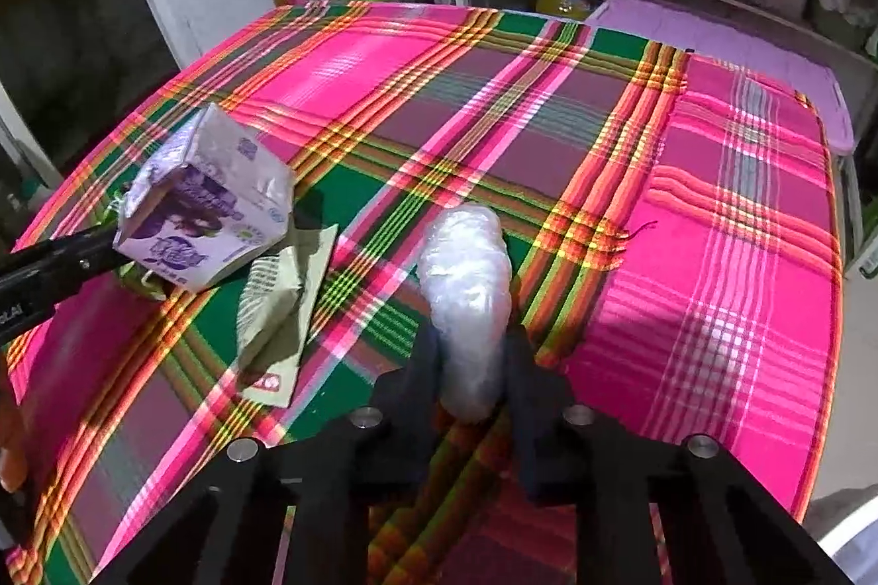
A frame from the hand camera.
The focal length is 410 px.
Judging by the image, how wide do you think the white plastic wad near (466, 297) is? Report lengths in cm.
2.4 centimeters
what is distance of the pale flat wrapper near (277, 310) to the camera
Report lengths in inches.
5.4 inches
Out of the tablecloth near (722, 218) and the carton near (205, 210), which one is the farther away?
the tablecloth
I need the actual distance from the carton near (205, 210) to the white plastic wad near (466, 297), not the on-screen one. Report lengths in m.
0.102 meters
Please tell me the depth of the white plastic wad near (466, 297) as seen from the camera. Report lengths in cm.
11.8 centimeters
